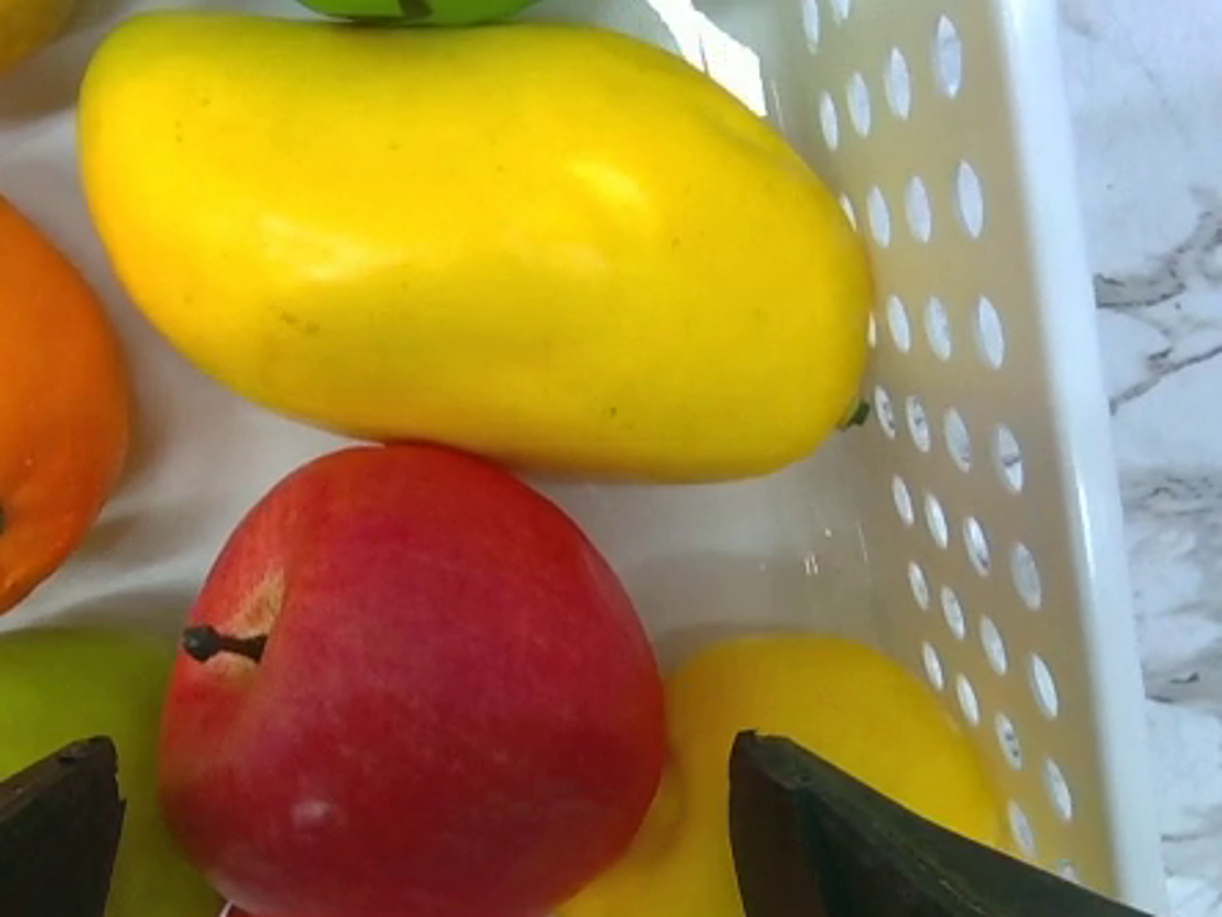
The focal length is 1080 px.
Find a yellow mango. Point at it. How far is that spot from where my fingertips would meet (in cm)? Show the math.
Where the fingertips would meet: at (428, 766), depth ≈ 14.9 cm
Yellow mango: at (527, 246), depth ≈ 14.0 cm
Ahead = object depth - fingertip depth = 14.0 - 14.9 = -0.9 cm
Right of the fingertips ≈ 1.3 cm
Down from the fingertips ≈ -6.8 cm
Total distance = √(ahead² + right² + down²) = √((-0.9)² + 1.3² + (-6.8)²) = 7.0 cm
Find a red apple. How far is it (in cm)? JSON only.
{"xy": [416, 706], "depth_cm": 13.8}
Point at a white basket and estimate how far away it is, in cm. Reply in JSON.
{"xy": [972, 549], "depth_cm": 14.9}
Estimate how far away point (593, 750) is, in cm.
14.6
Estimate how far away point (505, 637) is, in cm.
14.1
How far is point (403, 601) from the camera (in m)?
0.14
